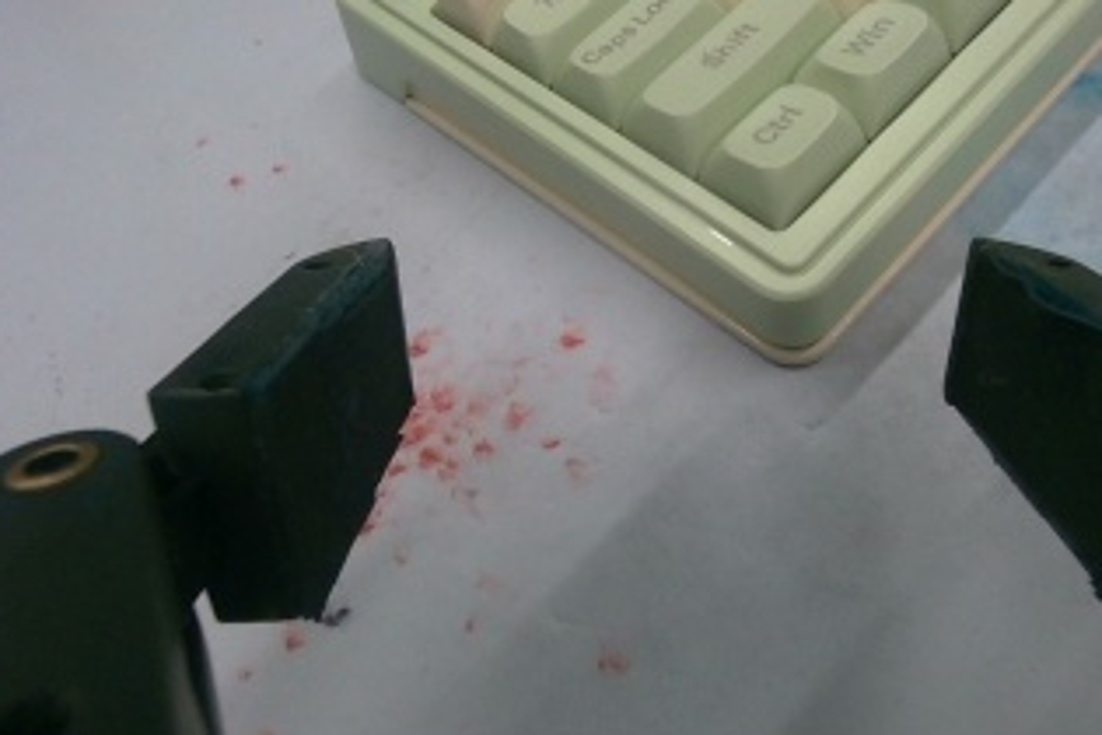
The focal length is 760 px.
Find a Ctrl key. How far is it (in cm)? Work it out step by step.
Position in the image: (781, 145)
Endpoints: (736, 200), (835, 101)
Apparent size = sqrt((835 - 736)^2 + (200 - 101)^2) = 140 px
True size: about 2.2 cm
Distance from the camera = focal length * true size / apparent size = 760 * 2.2 / 140 = 11.9 cm
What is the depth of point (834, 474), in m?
0.121
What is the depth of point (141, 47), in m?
0.237
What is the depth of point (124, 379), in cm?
16.7
